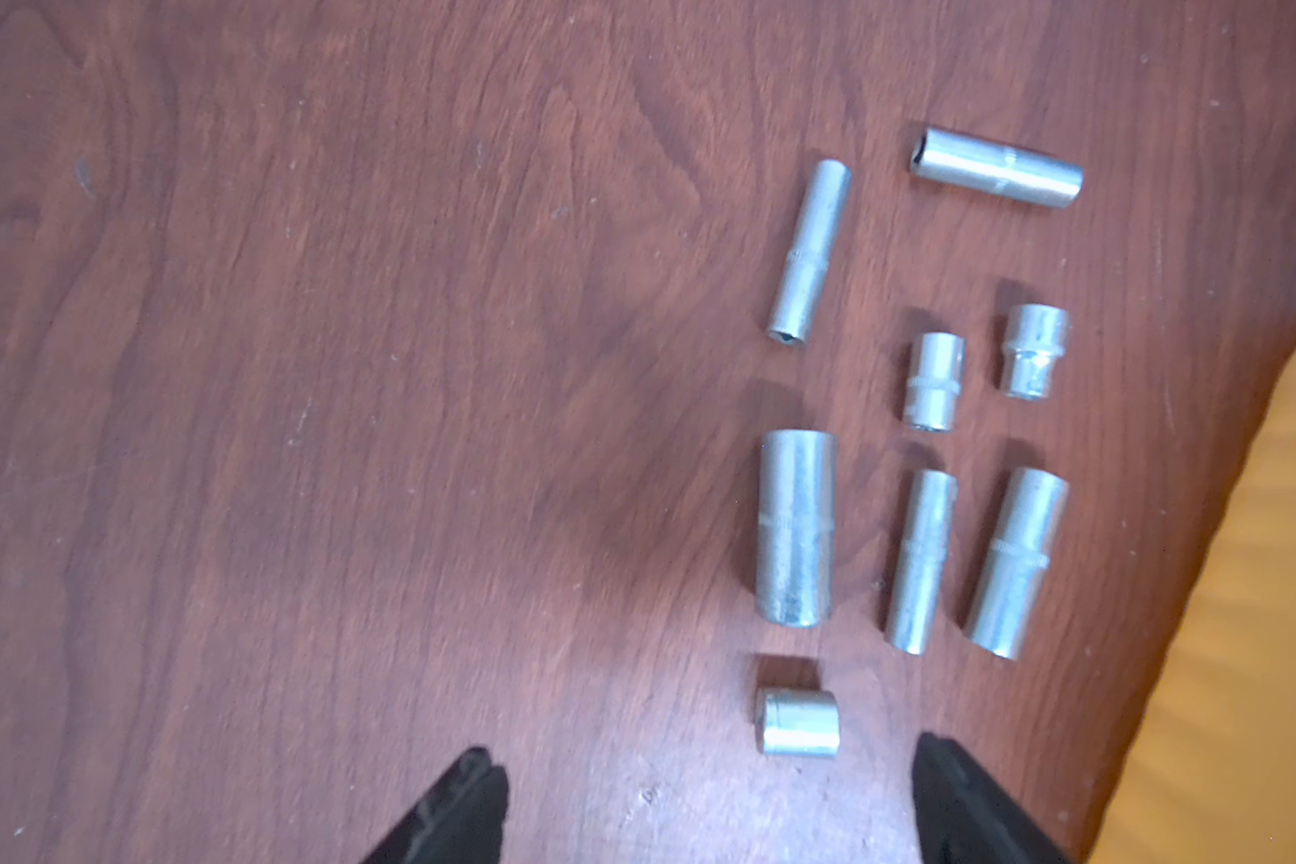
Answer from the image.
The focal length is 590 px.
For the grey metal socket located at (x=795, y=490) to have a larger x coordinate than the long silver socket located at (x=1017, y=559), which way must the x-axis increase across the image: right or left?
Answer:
Left.
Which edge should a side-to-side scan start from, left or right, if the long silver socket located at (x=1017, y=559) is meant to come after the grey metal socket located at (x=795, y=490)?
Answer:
Left.
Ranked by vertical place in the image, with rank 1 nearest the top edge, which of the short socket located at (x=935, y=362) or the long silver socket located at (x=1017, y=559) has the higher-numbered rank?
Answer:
The long silver socket.
